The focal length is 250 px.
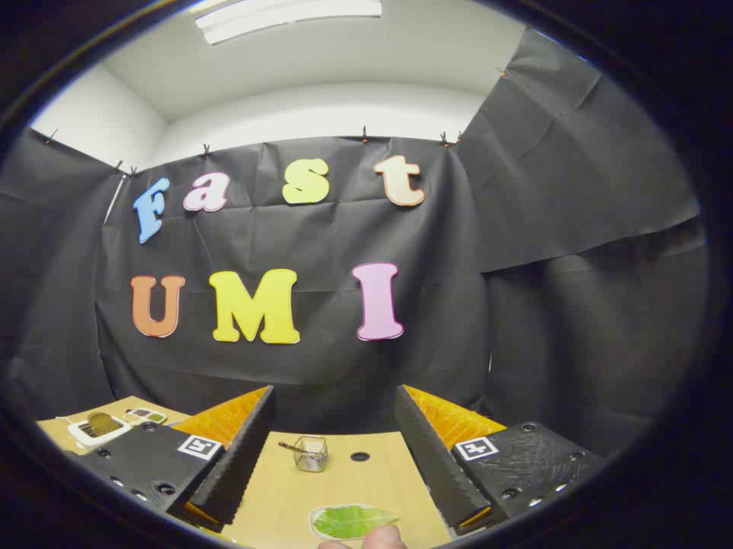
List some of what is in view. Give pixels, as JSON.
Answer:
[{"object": "small plate", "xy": [148, 415]}, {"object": "wooden table", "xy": [381, 480]}, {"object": "small pale tray", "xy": [314, 516]}, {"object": "green leaf", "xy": [350, 521]}, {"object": "white toaster", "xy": [95, 431]}, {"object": "small wire holder", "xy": [310, 453]}]

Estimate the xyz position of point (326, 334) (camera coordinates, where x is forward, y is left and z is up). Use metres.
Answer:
(0.843, 0.140, -0.244)

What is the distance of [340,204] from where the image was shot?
37.23 inches

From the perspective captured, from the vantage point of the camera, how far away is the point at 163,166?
2.902ft

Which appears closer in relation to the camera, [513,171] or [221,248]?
[513,171]

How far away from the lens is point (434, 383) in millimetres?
826

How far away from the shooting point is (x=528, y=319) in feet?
2.075

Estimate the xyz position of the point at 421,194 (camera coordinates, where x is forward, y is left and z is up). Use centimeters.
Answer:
(95.6, -23.2, 38.1)

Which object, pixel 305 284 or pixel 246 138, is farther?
pixel 246 138

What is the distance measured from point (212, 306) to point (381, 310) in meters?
0.657

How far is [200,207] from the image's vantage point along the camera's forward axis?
88.4 cm

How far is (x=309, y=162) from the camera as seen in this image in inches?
37.82

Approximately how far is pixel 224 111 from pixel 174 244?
1.103 m

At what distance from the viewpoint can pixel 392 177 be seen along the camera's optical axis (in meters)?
0.964

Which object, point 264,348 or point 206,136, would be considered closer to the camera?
point 264,348

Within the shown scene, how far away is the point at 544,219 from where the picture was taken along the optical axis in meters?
0.549

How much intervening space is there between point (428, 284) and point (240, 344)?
76.0 cm

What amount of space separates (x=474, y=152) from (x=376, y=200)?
504mm
